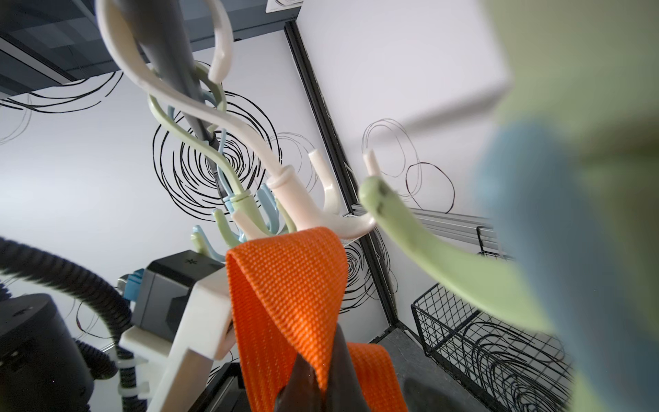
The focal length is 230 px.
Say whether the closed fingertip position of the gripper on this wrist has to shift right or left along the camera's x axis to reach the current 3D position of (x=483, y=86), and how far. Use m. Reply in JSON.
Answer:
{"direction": "right", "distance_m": 0.208}

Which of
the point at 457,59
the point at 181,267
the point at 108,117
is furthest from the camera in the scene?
the point at 108,117

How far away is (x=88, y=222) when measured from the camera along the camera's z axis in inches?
20.73

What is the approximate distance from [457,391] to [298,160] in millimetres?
690

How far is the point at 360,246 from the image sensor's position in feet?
2.589

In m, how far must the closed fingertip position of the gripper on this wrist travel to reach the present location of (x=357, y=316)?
0.784

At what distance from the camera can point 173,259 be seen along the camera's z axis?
113 millimetres

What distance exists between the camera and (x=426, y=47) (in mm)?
341

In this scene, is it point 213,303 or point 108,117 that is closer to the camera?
point 213,303

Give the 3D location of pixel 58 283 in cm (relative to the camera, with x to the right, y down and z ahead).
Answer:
(-10.4, 2.9, 9.0)

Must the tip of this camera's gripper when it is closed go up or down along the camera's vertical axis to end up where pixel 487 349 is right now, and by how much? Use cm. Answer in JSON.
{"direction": "down", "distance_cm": 25.1}

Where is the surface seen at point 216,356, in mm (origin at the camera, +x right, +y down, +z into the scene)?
(-47, 62, 101)

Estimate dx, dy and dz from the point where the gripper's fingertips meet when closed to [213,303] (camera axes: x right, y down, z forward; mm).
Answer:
(-47, -11, 3)

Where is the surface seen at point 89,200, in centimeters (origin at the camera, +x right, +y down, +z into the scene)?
(-53.3, -1.1, 52.5)

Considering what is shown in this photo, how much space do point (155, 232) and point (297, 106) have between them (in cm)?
49.1

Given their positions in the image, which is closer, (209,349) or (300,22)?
(209,349)

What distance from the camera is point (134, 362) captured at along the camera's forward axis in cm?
11.1

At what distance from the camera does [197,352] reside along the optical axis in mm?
103

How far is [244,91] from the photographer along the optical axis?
623 millimetres

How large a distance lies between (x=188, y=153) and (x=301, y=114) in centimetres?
32.3

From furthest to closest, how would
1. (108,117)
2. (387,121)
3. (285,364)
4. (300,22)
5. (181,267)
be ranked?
(300,22) → (108,117) → (387,121) → (181,267) → (285,364)

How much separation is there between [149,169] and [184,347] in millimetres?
604

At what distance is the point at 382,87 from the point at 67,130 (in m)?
0.682

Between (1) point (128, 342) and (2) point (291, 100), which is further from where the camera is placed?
(2) point (291, 100)

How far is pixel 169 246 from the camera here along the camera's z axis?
0.588 m

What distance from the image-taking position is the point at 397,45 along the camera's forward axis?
38.0 cm

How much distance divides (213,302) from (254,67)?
67.1cm
